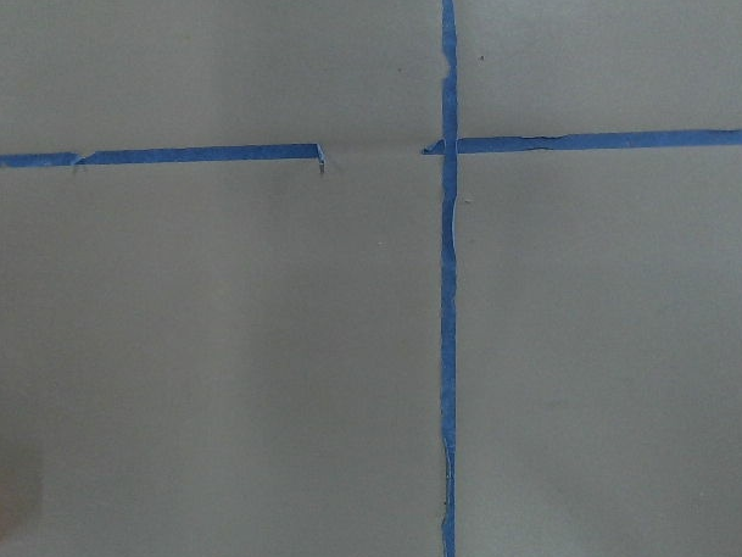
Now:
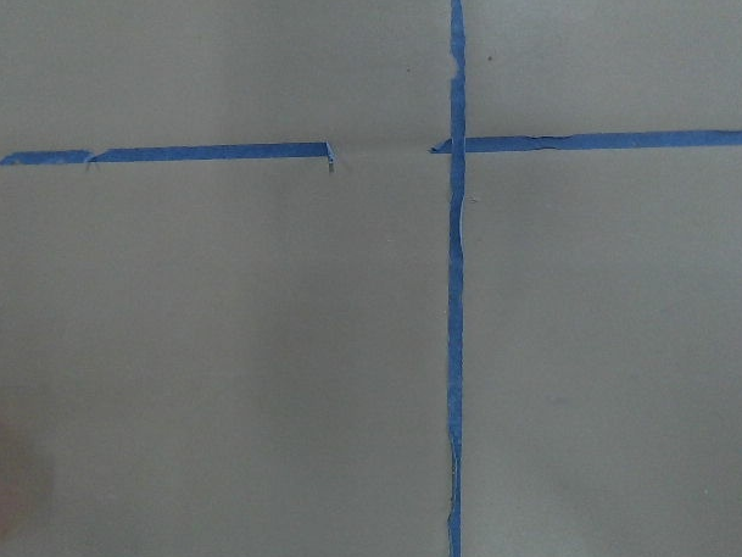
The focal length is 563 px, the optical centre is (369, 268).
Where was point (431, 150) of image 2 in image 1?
[423, 151]
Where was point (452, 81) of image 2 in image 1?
[444, 80]
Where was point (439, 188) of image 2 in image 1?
[431, 189]
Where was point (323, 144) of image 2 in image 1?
[314, 145]
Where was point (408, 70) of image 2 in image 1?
[399, 69]
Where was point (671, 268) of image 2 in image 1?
[666, 270]
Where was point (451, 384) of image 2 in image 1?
[444, 387]
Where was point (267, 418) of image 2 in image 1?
[259, 423]
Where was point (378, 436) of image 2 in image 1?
[371, 441]
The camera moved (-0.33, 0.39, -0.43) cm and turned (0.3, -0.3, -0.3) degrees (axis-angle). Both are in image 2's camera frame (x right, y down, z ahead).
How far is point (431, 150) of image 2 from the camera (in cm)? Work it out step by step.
In image 1: (423, 151)
Lens distortion: small
With the camera's turn undone = (423, 151) rotated by (-0.3, 0.3, 0.3) degrees = (427, 154)
Shift in x = 427 − 431 = -4 px, too small to triangulate
Depth by eye ≈ 38.4 cm
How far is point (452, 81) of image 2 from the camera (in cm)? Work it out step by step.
In image 1: (444, 80)
Lens distortion: small
With the camera's turn undone = (444, 80) rotated by (-0.3, 0.3, 0.3) degrees = (448, 84)
Shift in x = 448 − 452 = -4 px, too small to triangulate
Depth by eye ≈ 38.2 cm
